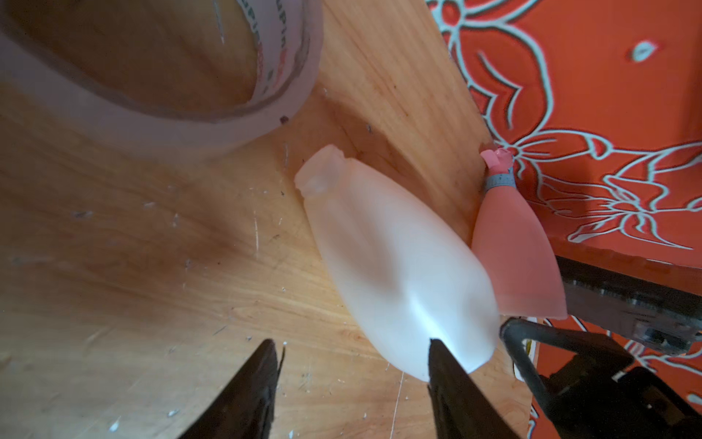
How much more must the gripper move forward for its fingers to be level with the pink bottle @ (513, 250)?
a) 14 cm
b) 21 cm
c) 30 cm
d) 45 cm
=> a
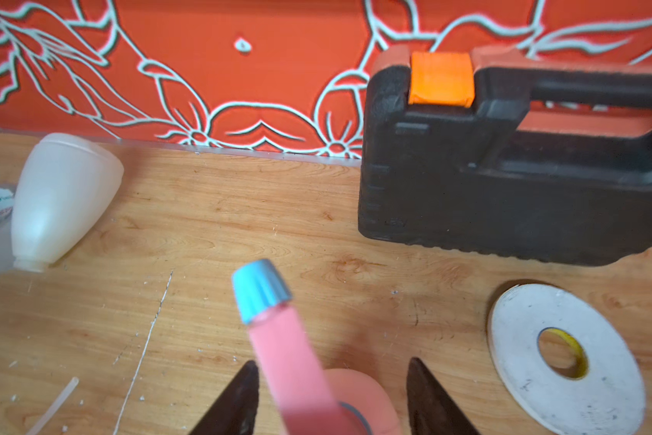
How much more must the gripper move forward for its fingers to be level with the black tool case @ (469, 184)?
a) 6 cm
b) 12 cm
c) 2 cm
d) 3 cm
=> b
